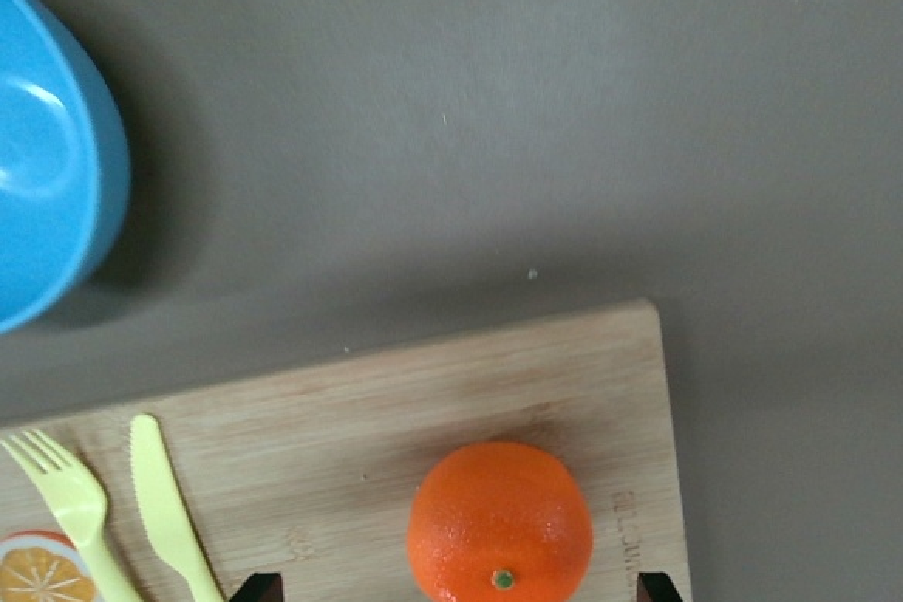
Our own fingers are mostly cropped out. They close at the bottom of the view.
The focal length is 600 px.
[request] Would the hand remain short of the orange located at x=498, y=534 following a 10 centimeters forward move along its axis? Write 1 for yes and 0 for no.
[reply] 0
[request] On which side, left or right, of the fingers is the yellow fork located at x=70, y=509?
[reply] left
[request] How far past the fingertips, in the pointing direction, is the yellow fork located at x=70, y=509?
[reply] 10.1 centimeters
